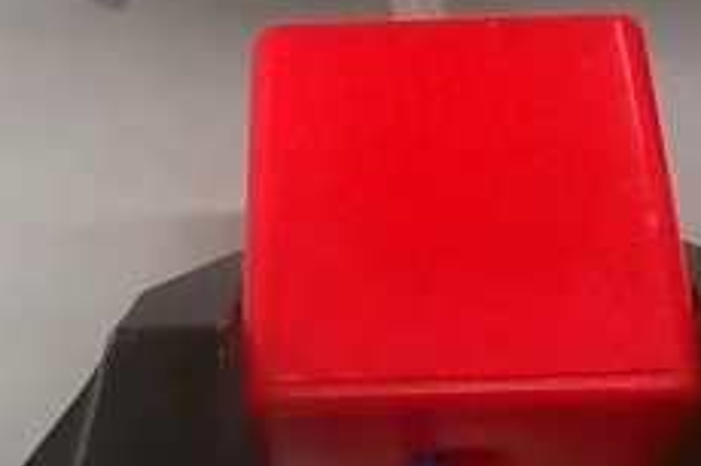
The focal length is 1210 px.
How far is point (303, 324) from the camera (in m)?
0.077
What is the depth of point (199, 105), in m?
0.116
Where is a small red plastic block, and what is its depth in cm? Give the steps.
Position in the image: (464, 263)
Edges: (246, 274), (685, 263)
Apparent size = √((685 − 246)² + (274 − 263)²) = 439 px
Physical size ≈ 2.9 cm
Distance from the camera = focal length × physical size ÷ apparent size = 1210 × 2.9 ÷ 439 = 8.0 cm
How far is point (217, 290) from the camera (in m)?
0.085
